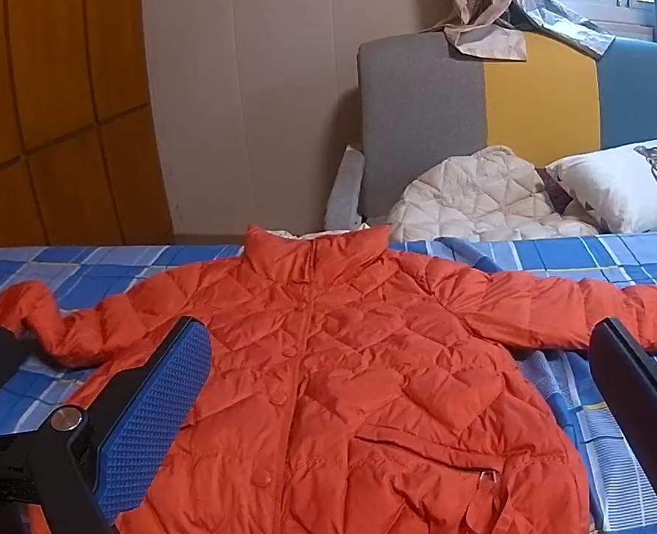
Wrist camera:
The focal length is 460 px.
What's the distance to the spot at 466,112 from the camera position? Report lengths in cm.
118.0
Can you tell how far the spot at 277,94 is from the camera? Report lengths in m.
1.528
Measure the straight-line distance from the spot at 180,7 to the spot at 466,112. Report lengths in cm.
108.9
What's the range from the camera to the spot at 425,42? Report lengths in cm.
117.6
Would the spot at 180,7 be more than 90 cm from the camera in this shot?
Yes
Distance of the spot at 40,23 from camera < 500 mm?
No
